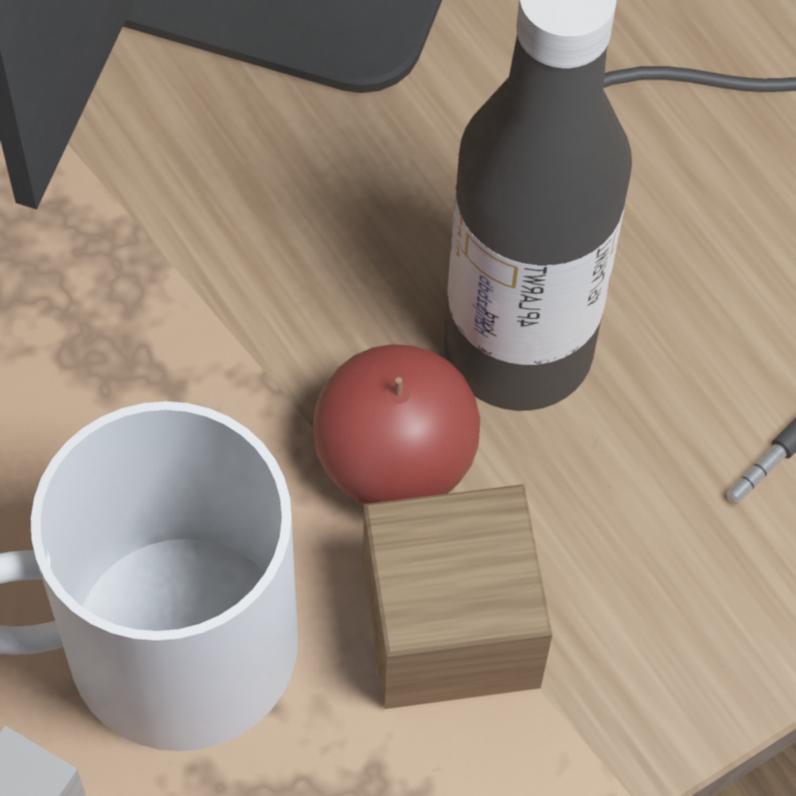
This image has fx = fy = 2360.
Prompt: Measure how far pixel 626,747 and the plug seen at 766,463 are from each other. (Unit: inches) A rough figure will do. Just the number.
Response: 5

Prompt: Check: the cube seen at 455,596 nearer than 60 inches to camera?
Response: Yes.

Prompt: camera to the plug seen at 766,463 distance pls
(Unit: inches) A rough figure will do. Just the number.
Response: 36

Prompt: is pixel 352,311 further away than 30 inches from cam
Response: Yes.

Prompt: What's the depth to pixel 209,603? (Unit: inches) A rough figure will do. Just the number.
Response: 35

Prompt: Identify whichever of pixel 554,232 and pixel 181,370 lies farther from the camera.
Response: pixel 181,370

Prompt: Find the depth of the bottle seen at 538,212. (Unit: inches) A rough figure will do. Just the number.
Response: 31

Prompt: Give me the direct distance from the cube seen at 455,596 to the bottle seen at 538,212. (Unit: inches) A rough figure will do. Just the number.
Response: 5

